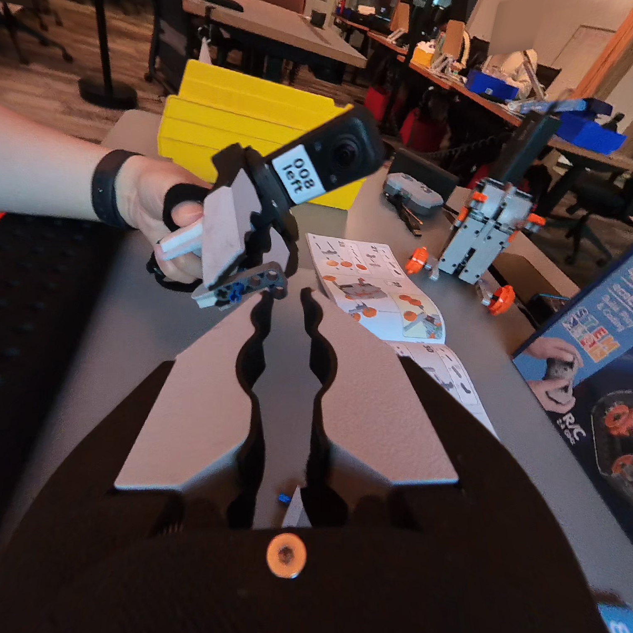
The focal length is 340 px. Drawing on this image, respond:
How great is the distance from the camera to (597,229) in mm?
3555

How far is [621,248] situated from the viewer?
11.096 ft

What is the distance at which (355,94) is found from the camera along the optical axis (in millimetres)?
4810

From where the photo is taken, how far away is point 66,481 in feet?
0.198

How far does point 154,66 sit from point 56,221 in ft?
7.264

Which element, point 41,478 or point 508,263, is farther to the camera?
point 508,263

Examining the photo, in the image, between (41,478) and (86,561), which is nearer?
(86,561)

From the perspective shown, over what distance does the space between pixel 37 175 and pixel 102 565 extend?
13.17 inches

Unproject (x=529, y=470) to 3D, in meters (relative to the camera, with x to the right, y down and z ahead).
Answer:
(0.173, 0.128, 0.288)

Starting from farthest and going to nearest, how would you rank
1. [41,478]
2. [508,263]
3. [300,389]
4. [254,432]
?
1. [508,263]
2. [300,389]
3. [41,478]
4. [254,432]

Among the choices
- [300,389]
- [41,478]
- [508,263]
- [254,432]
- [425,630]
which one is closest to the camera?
[425,630]

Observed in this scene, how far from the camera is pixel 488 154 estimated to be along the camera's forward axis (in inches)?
119.66

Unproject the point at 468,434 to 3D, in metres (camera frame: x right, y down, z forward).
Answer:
(0.033, 0.026, 0.076)

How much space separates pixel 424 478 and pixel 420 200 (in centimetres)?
58.4

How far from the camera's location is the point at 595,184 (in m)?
2.574

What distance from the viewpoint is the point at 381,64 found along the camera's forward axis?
4296 millimetres

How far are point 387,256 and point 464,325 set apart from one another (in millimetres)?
134

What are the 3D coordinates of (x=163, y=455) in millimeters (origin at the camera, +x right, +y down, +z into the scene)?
(-32, 29, 66)

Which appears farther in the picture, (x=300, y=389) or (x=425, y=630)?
(x=300, y=389)

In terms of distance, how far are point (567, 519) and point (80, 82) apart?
320.4 centimetres

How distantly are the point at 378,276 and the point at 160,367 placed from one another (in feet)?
1.173

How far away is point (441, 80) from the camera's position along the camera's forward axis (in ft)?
8.777

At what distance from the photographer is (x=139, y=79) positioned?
287.0 centimetres
